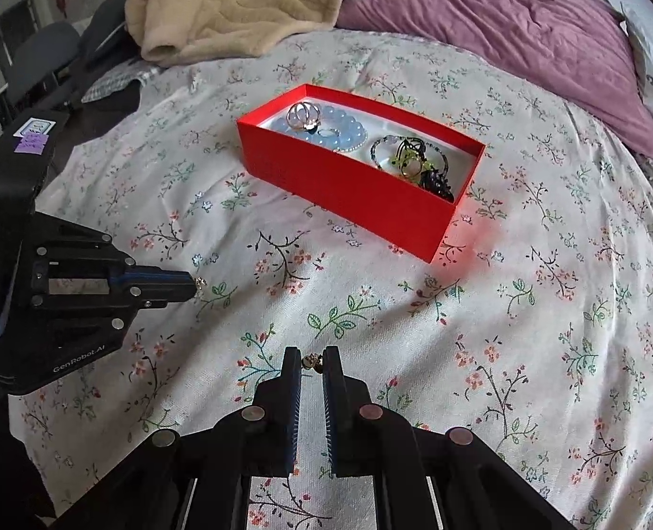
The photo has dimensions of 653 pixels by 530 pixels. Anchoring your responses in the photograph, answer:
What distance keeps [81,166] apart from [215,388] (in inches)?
17.78

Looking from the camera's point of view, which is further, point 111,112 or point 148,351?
point 111,112

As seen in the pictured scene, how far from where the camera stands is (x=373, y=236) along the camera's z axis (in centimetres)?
21.3

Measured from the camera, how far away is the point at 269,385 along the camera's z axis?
0.090 m

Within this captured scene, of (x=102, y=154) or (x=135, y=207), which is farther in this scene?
(x=102, y=154)

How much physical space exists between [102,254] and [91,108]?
1.204m

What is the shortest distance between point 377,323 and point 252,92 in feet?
1.165

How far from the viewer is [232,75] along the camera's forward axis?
16.60 inches

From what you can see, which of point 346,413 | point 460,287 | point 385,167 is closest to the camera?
point 346,413

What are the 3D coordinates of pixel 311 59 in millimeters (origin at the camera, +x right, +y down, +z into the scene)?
(-20, -320, 373)

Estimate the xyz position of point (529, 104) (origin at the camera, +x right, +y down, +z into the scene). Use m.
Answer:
(0.289, -0.233, 0.295)

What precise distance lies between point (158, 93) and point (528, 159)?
722mm

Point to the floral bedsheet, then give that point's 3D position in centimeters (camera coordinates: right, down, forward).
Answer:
(512,317), at (12.4, 3.3, 16.4)

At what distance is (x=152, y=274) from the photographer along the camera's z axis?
16.5 cm

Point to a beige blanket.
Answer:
(236, 3)

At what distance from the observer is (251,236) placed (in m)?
0.208

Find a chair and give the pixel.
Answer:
(36, 60)

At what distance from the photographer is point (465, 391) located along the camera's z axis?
0.142 m

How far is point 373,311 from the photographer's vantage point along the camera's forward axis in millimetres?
178

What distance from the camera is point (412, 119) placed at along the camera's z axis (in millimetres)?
219

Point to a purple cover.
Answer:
(512, 23)
